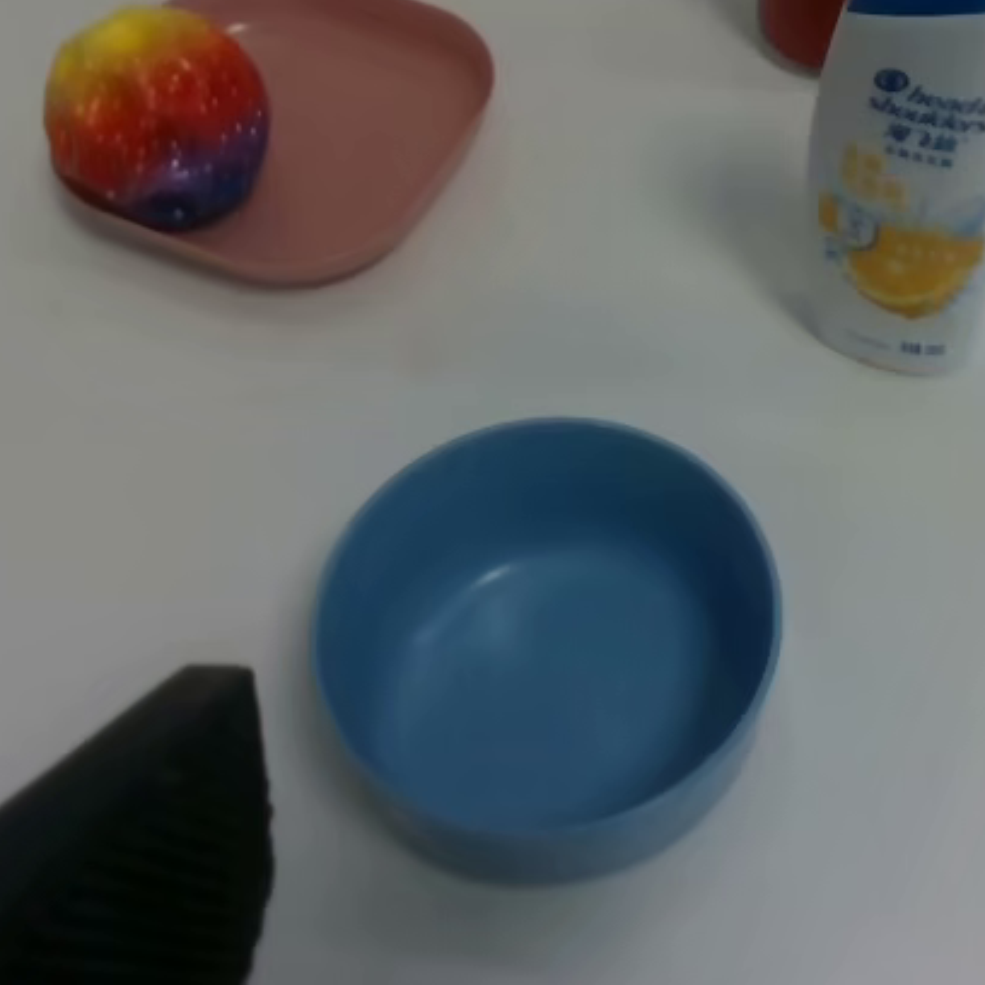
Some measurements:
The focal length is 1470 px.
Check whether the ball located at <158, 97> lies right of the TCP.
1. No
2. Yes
1
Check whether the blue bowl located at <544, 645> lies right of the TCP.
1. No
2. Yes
1
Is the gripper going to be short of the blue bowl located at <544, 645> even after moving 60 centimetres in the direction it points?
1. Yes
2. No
2
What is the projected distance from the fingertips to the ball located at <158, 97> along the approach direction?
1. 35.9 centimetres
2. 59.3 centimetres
1
